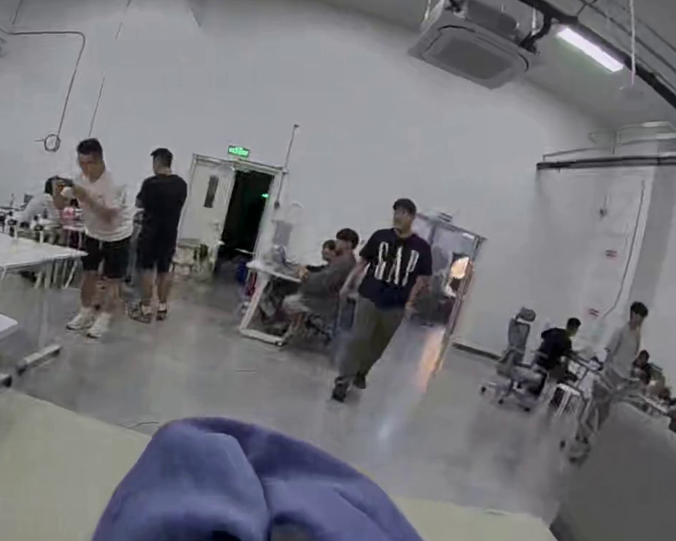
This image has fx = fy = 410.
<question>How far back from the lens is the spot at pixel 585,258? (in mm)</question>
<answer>approximately 7617 mm</answer>
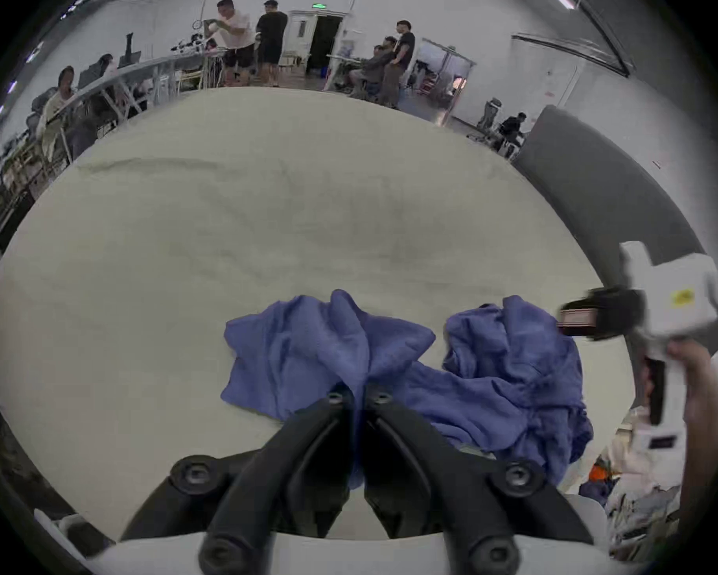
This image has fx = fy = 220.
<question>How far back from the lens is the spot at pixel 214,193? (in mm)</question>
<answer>approximately 248 mm</answer>
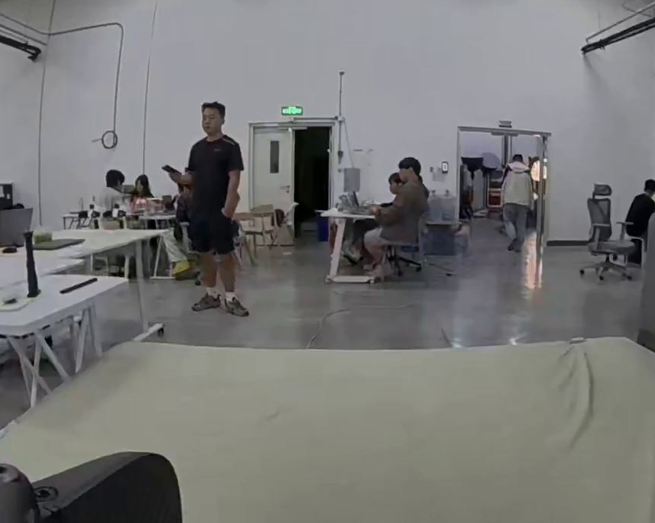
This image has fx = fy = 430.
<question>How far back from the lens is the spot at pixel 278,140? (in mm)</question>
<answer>approximately 7134 mm</answer>
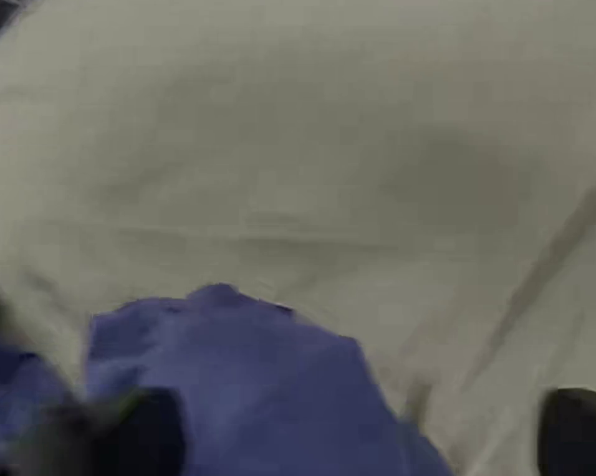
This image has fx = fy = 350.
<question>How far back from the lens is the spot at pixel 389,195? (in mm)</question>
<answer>approximately 186 mm</answer>
